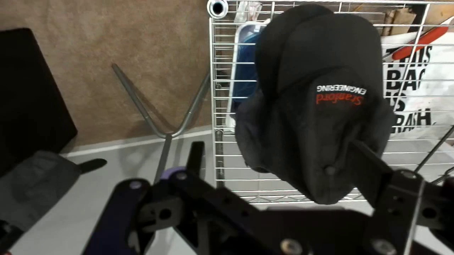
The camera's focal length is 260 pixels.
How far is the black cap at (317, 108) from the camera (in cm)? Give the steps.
Actual size ~ 26.0 cm
Edge pixels: (294, 186), (346, 14)
Size in pixels = sqrt((346 - 294)**2 + (186 - 14)**2) = 180 px
Distance from the camera = focal length * actual size / size in pixels = 260 * 26.0 / 180 = 37.6 cm
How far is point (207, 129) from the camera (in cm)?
149.1
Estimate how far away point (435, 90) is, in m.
0.75
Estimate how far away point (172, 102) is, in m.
1.47
